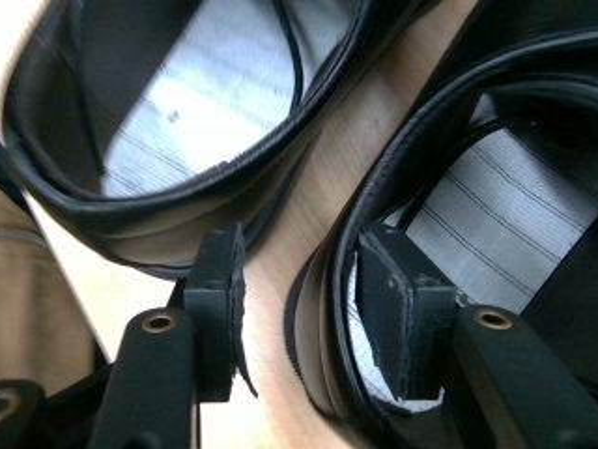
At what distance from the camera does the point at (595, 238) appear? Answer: Roughly 17.8 cm
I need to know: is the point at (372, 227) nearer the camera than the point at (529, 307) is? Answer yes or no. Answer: Yes
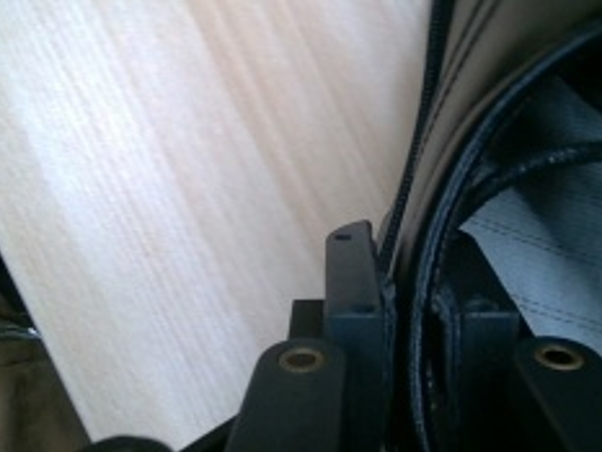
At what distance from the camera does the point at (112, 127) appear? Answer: Roughly 17.4 cm
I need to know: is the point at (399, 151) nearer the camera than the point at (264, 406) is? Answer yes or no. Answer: No
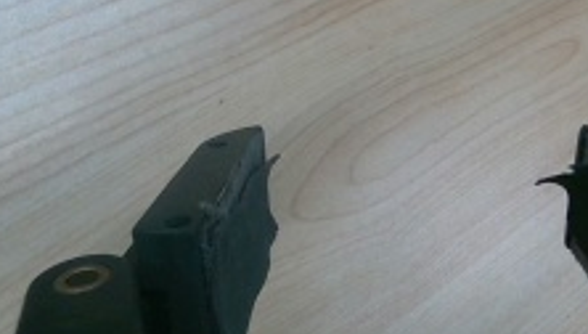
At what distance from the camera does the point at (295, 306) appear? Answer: Roughly 17.6 cm
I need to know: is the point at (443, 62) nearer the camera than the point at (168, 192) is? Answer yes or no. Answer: No
